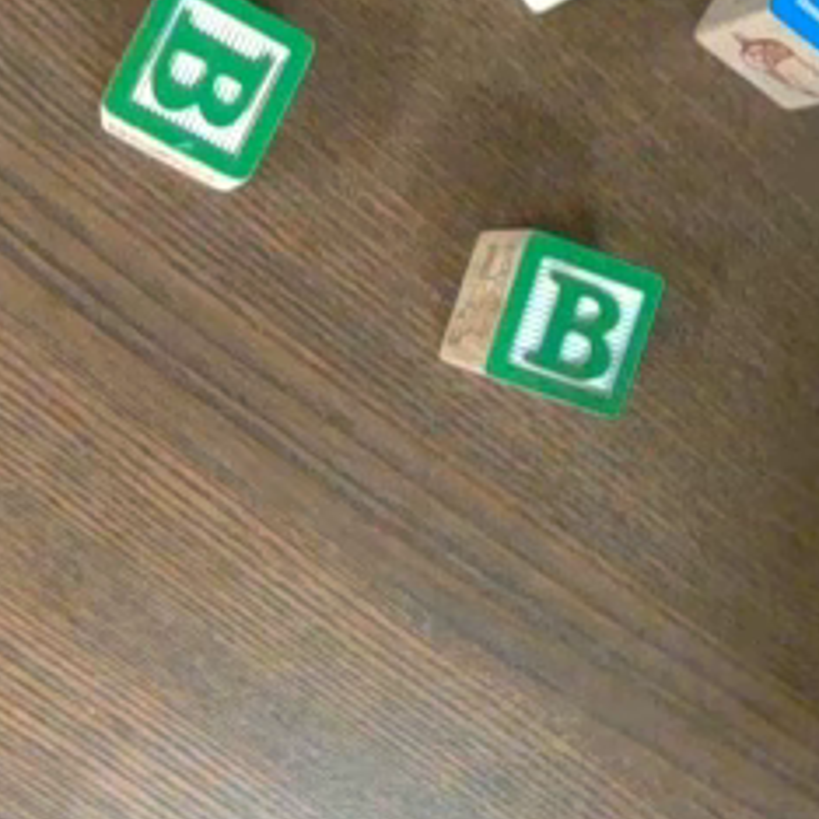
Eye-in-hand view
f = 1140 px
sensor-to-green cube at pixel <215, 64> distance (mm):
206
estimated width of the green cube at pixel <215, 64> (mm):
29
